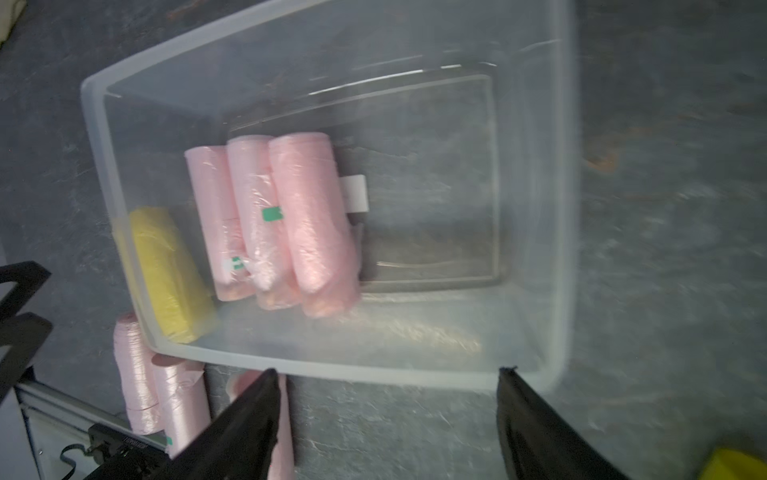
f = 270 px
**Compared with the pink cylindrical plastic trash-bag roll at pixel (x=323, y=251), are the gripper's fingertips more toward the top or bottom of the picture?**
Bottom.

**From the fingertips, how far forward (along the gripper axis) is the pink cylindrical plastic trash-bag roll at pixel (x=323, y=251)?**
11.5 cm.

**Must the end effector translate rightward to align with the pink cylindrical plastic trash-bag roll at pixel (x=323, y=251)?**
No.

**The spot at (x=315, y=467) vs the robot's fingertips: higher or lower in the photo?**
Lower.

